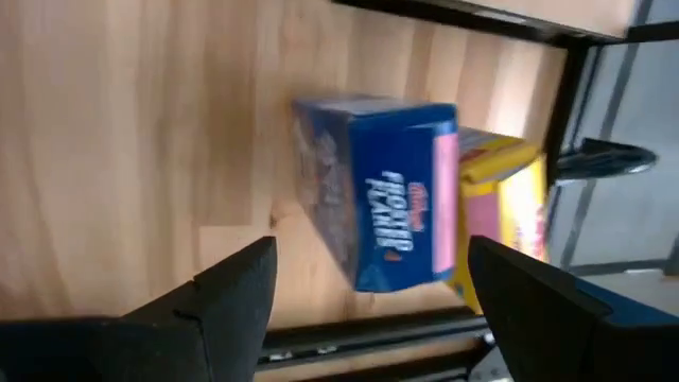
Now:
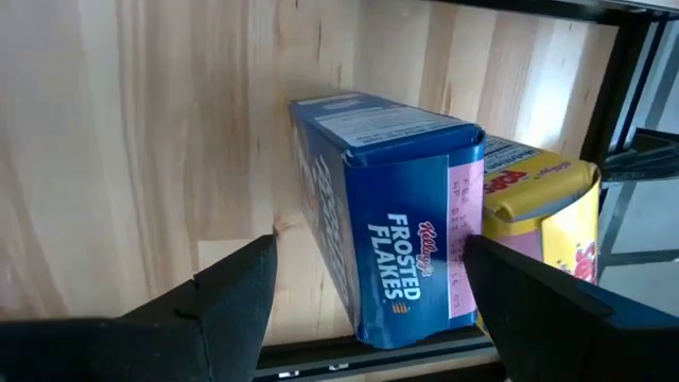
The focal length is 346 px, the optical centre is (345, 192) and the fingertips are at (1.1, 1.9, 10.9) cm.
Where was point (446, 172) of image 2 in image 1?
[430, 141]
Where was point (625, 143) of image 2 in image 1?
[574, 147]
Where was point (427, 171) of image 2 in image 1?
[415, 139]
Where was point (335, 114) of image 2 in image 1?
[338, 105]
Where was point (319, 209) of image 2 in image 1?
[318, 183]
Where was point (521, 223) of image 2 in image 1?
[482, 185]
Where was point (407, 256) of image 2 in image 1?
[401, 210]
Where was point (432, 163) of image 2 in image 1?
[419, 133]
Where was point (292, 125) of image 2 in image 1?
[293, 119]
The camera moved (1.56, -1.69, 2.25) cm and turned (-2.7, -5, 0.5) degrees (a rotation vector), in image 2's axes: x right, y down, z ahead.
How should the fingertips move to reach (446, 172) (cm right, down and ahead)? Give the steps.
In image 1: (430, 141)
Lens distortion: small
Corrected for the turn = (430, 141) rotated by (2.7, 5, -0.5) degrees = (463, 122)
Shift in y = 122 - 172 = -50 px
Pixels from centre = 122 - 192 = -70 px
Depth = (focal length * move down - pixels from centre * move ahead) / shift = (346 * (-1.69) - (-70) * 2.25) / (-50) = (-584.74 - (-157.5)) / (-50) = -427.24 / (-50) = 8.5 cm
Right of the camera = (x - centre x) * depth / focal length = (446 - 345) * 8.5 / 346 = 2.5 cm
Down from the camera = (y - centre y) * depth / focal length = (172 - 192) * 8.5 / 346 = -0.5 cm
Offset = (right, down, depth) - fingertips = (2.5, -0.5, 8.5) - (1.1, 1.9, 10.9) = (1.4, -2.4, -2.4) cm
Is that point where the fingertips would close? no
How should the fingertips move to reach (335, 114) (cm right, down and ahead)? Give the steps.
In image 1: (338, 105)
Lens distortion: small
Corrected for the turn = (338, 105) rotated by (2.7, 5, -0.5) degrees = (367, 87)
Shift in x = 367 - 335 = 32 px
Pixels from centre = 367 - 345 = 22 px
Depth = (focal length * move right - pixels from centre * move ahead) / shift = (346 * 1.56 - 22 * 2.25) / 32 = (539.76 - 49.5) / 32 = 490.26 / 32 = 15.3 cm
Right of the camera = (x - centre x) * depth / focal length = (335 - 345) * 15.3 / 346 = -0.4 cm
Down from the camera = (y - centre y) * depth / focal length = (114 - 192) * 15.3 / 346 = -3.4 cm
Offset = (right, down, depth) - fingertips = (-0.4, -3.4, 15.3) - (1.1, 1.9, 10.9) = (-1.5, -5.3, 4.4) cm
Is that point where the fingertips would close? no
